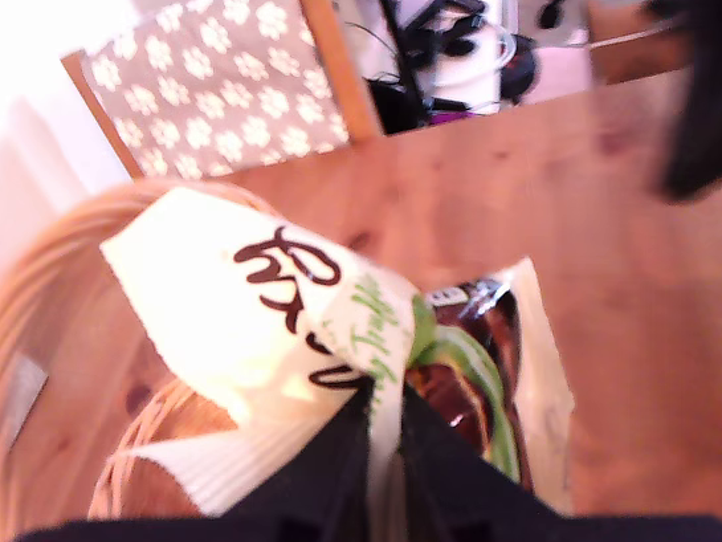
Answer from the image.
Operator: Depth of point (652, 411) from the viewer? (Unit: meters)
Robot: The camera is 0.352 m from point (652, 411).
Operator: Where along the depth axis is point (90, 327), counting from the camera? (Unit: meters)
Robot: Depth: 0.606 m.
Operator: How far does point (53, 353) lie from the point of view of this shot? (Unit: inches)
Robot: 23.6 in.
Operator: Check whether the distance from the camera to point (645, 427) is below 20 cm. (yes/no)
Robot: no
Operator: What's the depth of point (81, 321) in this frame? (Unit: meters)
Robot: Point (81, 321) sits about 0.618 m away.
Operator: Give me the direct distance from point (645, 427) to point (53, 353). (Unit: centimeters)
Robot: About 53.3 cm.
